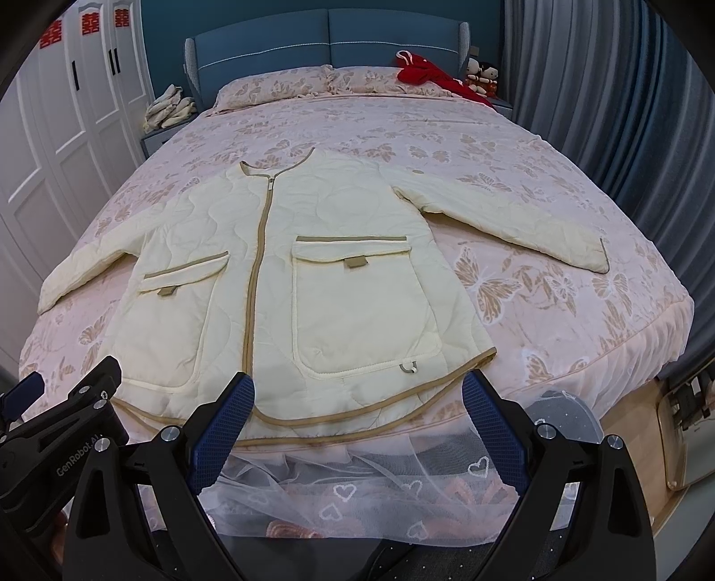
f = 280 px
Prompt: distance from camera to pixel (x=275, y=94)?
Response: 116.8 centimetres from the camera.

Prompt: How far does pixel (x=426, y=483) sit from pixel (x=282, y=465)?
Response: I get 14.5 centimetres.

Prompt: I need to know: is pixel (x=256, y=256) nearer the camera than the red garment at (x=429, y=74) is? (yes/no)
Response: yes

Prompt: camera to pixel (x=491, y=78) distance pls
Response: Depth: 150.1 centimetres.

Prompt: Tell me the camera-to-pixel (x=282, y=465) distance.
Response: Approximately 24.4 centimetres.

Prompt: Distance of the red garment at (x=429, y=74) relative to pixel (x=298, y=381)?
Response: Looks like 175.7 centimetres.

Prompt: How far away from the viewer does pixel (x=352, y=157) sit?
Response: About 56.6 centimetres.

